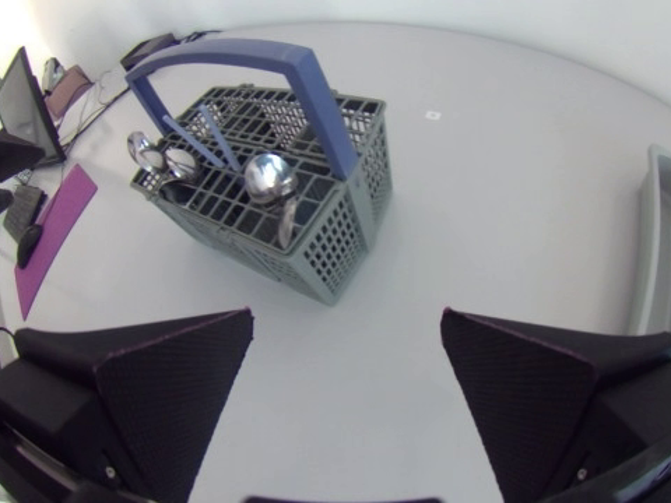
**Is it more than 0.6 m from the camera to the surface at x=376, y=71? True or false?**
False

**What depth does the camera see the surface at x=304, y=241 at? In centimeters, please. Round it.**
19

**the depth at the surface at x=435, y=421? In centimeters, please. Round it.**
23

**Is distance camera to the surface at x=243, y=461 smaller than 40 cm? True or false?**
True

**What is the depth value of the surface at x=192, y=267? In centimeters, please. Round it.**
35

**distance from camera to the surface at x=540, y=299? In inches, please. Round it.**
10

